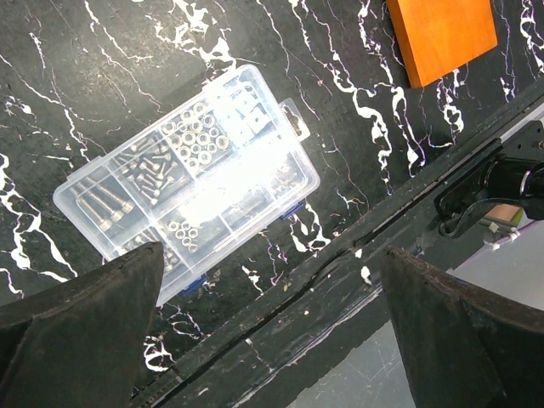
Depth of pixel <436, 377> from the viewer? 98 mm.
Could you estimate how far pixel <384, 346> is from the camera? 503 mm.
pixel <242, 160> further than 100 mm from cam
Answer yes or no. Yes.
